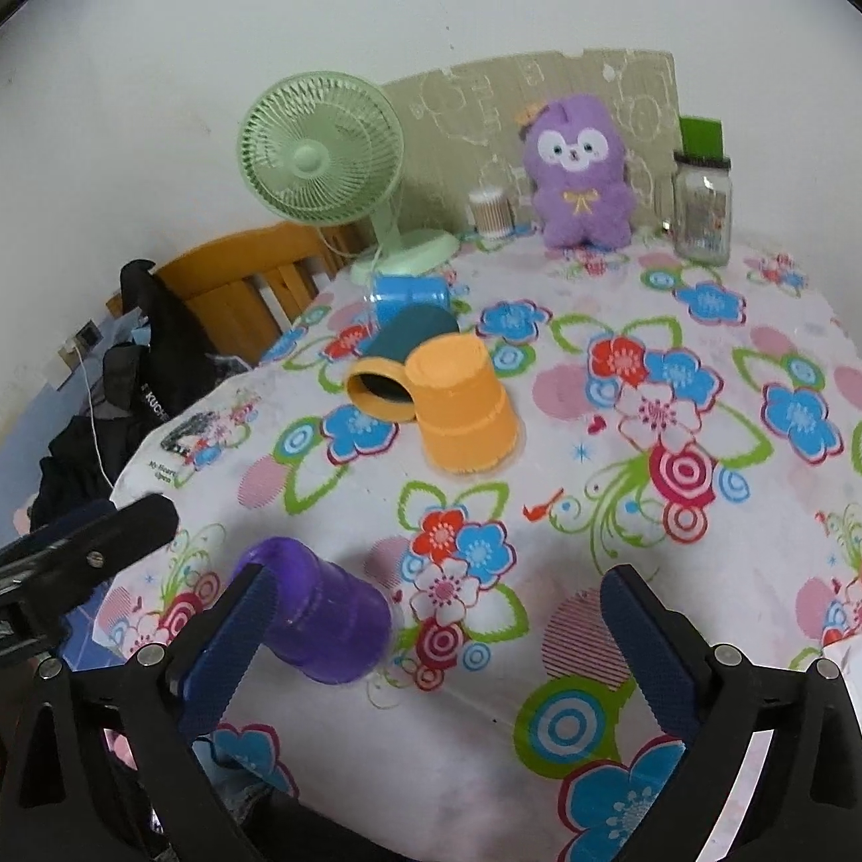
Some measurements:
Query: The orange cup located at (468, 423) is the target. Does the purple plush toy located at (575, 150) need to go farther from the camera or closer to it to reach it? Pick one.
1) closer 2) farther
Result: 1
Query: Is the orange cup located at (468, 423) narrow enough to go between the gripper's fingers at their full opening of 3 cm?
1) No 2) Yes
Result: 1
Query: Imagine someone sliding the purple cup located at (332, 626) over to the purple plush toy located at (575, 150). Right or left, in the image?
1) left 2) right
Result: 2
